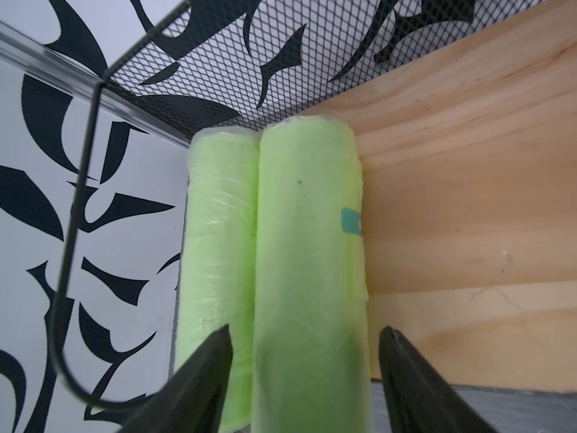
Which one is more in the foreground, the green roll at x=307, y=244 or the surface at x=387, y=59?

The green roll at x=307, y=244 is in front.

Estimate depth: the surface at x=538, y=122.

9.4 cm.

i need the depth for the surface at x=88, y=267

The camera is 41.6 cm from the surface at x=88, y=267.

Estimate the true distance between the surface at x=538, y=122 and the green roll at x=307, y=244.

10.8 cm or so.

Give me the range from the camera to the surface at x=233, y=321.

Somewhere near 10.7 cm.

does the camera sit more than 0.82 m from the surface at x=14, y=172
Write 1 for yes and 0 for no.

0

